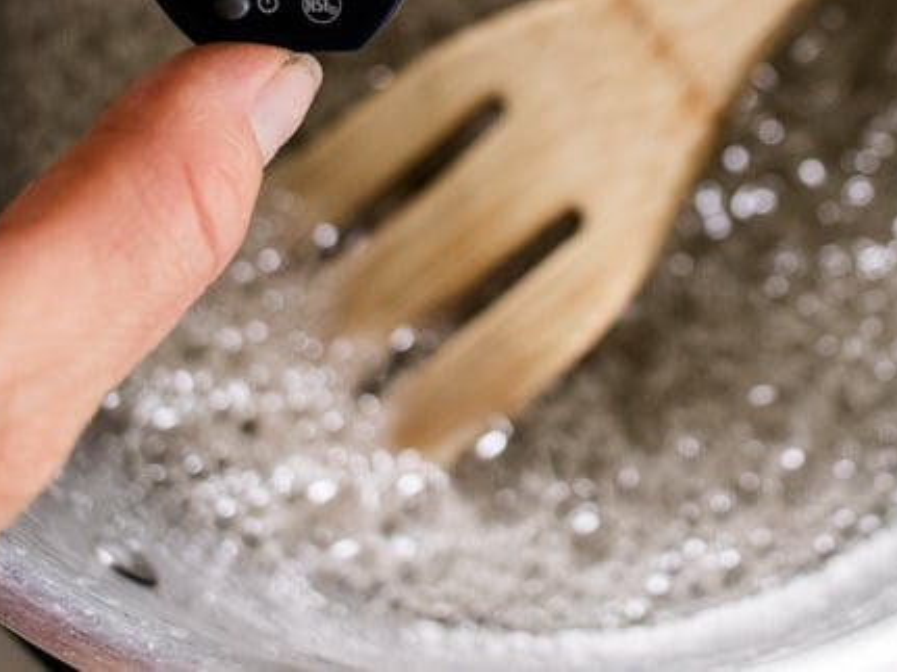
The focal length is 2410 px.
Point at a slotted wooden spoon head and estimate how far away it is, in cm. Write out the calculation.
Pixel: (506, 192)
Edges: (390, 429), (639, 1)
Size in the image = √((639 - 390)² + (429 - 1)²) = 495 px
Actual size ≈ 8.2 cm
Distance = focal length × actual size / size in the image = 2410 × 8.2 / 495 = 39.9 cm
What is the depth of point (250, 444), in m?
0.40
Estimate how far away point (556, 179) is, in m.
0.39
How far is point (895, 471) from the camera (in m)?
0.40
